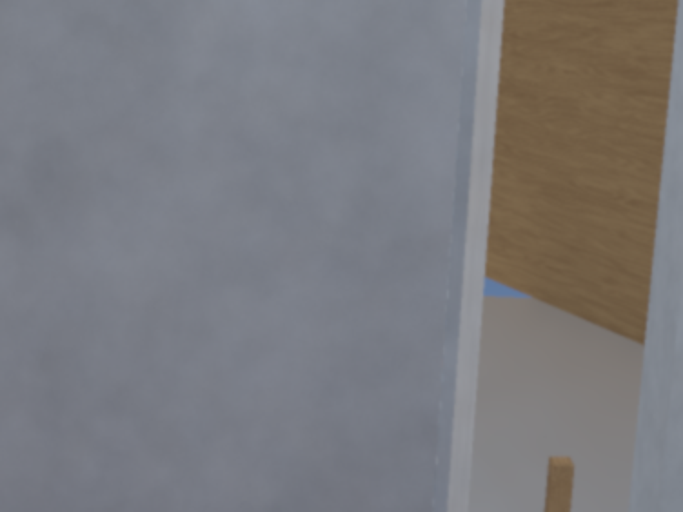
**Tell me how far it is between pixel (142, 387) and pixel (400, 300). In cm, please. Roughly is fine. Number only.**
12

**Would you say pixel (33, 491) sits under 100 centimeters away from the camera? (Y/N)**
Y

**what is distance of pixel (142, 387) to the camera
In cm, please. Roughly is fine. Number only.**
60

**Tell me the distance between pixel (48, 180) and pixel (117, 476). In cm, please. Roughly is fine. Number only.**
13

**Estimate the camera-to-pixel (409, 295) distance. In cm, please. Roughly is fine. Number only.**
57

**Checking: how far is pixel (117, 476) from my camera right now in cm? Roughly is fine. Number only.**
61

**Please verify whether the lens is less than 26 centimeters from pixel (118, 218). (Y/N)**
N

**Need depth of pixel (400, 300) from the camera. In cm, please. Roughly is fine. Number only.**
58

